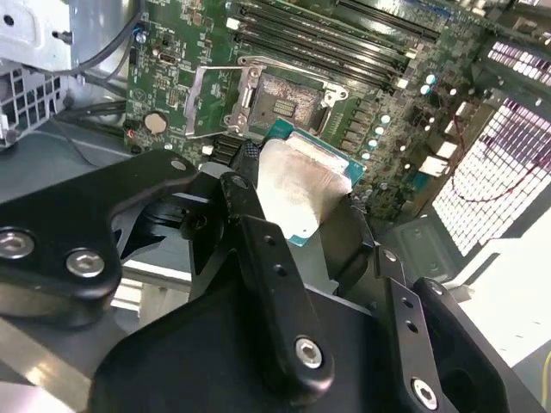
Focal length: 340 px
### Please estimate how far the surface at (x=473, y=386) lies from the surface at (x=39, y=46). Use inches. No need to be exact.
11 in

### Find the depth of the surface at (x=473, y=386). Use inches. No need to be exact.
3 in

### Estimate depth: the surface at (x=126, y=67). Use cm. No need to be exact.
31 cm

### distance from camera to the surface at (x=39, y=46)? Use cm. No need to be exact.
21 cm

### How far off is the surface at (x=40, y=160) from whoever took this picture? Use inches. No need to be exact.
12 in

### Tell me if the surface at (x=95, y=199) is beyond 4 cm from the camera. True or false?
true

